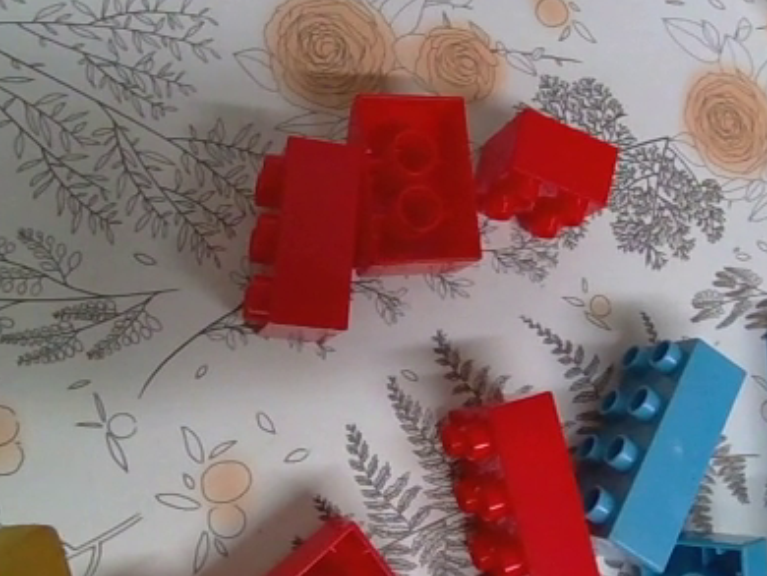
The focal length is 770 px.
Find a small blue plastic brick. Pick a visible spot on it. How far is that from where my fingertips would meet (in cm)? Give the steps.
Where the fingertips would meet: pixel (448, 554), depth ≈ 9.4 cm
Small blue plastic brick: pixel (644, 464), depth ≈ 20.7 cm
Forward = object depth - fingertip depth = 20.7 - 9.4 = 11.3 cm
Right of the fingertips ≈ 5.5 cm
Down from the fingertips ≈ 1.7 cm
Distance = √(forward² + right² + down²) = √(11.3² + 5.5² + 1.7²) = 12.7 cm
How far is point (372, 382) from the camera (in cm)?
22.0
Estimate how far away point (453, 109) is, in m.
0.218
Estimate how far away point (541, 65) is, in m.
0.258
